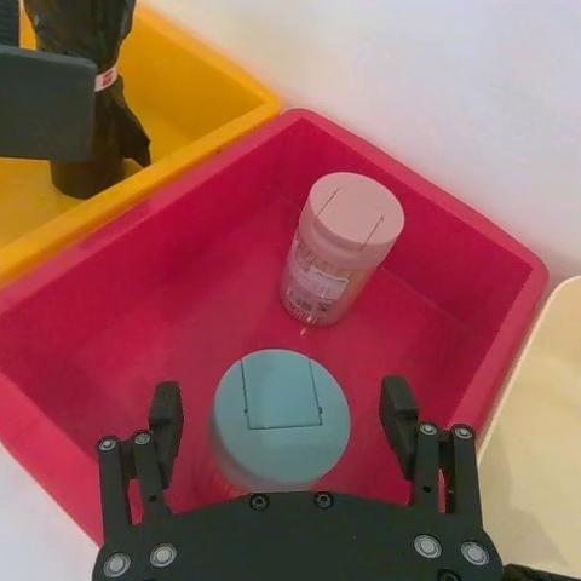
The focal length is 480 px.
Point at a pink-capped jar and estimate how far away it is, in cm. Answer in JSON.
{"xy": [340, 247], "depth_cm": 22.7}
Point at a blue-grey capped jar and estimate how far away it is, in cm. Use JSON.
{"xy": [277, 418], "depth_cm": 16.3}
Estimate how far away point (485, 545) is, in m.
0.099
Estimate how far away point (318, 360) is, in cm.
27.3
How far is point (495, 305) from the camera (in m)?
0.277
